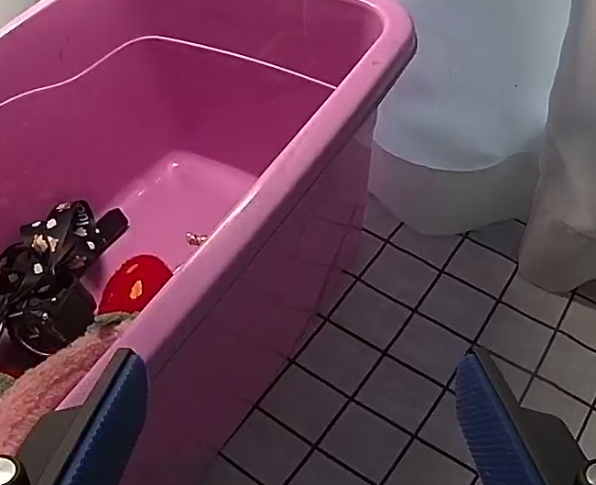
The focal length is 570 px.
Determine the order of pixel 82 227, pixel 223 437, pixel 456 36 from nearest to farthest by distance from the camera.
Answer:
1. pixel 456 36
2. pixel 223 437
3. pixel 82 227

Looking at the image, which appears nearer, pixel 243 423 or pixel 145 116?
pixel 243 423

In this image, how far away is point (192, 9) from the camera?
1.204 ft

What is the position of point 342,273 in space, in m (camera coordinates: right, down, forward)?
(0.033, 0.023, 0.411)

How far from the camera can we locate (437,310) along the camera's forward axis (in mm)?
385

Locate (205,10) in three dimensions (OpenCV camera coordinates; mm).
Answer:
(-64, -159, 362)

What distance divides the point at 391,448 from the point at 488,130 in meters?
0.211

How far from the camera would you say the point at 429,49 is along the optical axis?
0.303m

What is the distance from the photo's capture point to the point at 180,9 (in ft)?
1.225

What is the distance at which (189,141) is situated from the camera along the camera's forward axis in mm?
479

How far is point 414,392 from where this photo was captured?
35.1 centimetres

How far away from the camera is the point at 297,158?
21.8 centimetres

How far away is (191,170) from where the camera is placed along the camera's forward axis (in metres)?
0.486

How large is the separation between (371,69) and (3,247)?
0.298 m

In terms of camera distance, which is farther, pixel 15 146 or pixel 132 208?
pixel 132 208

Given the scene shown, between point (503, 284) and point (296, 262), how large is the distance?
0.182 m

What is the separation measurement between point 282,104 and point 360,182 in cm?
8.7

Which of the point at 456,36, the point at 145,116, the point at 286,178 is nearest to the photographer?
the point at 286,178

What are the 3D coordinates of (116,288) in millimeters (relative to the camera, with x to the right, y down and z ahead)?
(-124, 32, 373)

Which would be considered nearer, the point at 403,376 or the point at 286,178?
the point at 286,178

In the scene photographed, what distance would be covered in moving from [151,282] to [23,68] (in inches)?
6.88

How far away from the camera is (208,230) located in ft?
1.457

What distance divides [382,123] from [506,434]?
30.2cm
